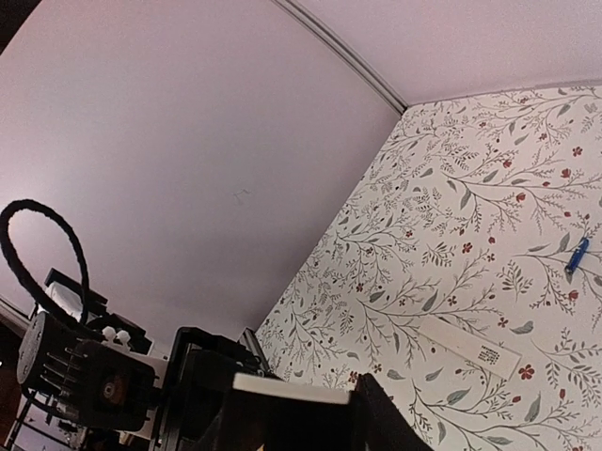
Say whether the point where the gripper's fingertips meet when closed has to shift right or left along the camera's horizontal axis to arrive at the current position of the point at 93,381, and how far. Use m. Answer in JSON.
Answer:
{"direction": "left", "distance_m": 0.085}

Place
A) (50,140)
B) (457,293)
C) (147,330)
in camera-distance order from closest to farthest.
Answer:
(457,293) → (50,140) → (147,330)

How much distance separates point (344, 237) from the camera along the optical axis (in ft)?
2.241

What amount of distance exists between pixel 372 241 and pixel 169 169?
46.1 centimetres

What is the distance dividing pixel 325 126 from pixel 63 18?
0.724m

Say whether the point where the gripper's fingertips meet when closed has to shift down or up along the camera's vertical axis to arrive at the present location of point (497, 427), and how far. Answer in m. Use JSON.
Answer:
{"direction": "down", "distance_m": 0.152}

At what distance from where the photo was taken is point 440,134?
597mm

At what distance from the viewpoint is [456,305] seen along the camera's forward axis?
37.0 cm

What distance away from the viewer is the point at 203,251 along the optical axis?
0.730 m

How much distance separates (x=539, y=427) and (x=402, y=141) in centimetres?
63.6

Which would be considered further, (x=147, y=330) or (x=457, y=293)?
(x=147, y=330)

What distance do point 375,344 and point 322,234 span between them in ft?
1.362

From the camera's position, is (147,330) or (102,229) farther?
(147,330)

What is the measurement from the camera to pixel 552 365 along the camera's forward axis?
0.744ft

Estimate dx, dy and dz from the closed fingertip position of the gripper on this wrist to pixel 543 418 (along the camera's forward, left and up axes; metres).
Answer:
(0.111, -0.226, -0.131)

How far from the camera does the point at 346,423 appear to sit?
2.92 inches

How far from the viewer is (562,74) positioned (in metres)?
0.374

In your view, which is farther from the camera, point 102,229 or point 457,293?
point 102,229

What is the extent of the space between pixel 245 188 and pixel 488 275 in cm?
55.2

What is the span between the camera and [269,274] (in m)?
0.795

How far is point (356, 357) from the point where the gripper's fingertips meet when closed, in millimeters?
403

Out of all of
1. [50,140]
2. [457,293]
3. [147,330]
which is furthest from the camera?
[147,330]

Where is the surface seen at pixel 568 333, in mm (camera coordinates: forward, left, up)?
(230, -265, -109)

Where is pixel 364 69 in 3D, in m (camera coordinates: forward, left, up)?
(0.764, -0.163, 0.402)

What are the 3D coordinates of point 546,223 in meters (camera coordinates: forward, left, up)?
(0.315, -0.300, 0.001)

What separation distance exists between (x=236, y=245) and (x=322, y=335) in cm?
31.7

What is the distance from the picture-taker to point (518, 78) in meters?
0.460
